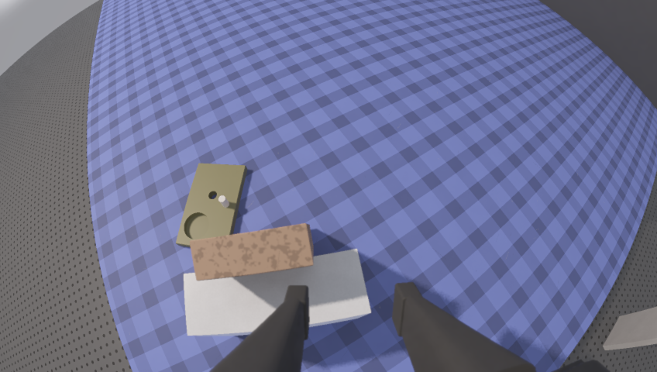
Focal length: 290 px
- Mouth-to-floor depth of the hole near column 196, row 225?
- 0.6 cm
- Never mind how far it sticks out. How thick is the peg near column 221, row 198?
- 0.7 cm
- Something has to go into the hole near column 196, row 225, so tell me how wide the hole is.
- 3.0 cm
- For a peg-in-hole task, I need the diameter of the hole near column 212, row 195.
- 1.0 cm
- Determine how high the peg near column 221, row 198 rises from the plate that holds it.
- 1.4 cm
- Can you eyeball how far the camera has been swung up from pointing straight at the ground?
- 28 degrees
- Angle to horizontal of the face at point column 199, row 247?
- 20 degrees
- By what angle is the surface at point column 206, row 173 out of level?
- 0 degrees
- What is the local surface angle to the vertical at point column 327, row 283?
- 90 degrees
